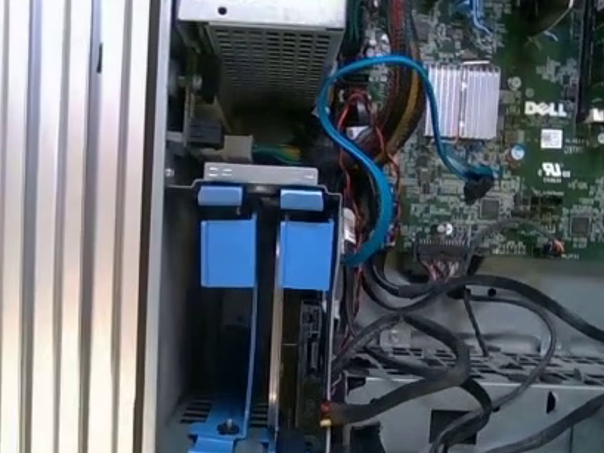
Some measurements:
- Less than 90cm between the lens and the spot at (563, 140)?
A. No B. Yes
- B.
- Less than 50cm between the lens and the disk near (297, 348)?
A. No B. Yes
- B.
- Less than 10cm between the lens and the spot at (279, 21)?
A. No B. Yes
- A.
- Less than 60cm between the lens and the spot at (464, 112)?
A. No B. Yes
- B.
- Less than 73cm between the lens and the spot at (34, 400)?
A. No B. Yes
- B.
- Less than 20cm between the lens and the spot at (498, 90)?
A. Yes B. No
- B.
